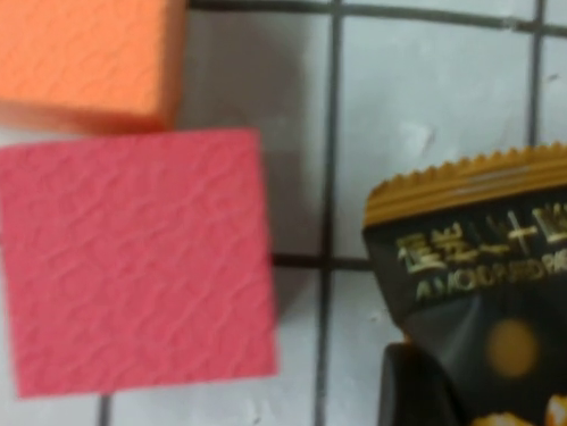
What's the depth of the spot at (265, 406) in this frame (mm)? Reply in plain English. The spot at (265, 406) appears at a camera distance of 127mm.
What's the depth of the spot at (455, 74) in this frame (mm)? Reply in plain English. The spot at (455, 74) appears at a camera distance of 131mm.
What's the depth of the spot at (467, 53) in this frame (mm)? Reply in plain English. The spot at (467, 53) appears at a camera distance of 132mm.
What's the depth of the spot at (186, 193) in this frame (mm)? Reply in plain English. The spot at (186, 193) appears at a camera distance of 89mm.
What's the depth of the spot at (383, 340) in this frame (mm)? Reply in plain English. The spot at (383, 340) appears at a camera distance of 130mm.
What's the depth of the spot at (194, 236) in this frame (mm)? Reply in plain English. The spot at (194, 236) appears at a camera distance of 89mm.
